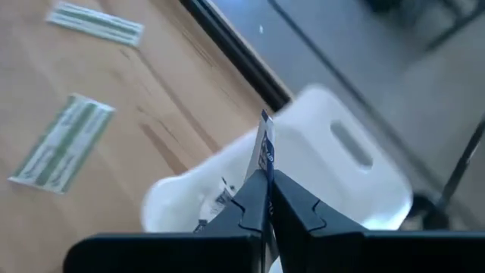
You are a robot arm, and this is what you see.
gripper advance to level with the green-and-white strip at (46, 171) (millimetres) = 83
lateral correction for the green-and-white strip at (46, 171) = left
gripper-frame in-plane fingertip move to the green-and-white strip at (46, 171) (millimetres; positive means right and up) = -178, -42
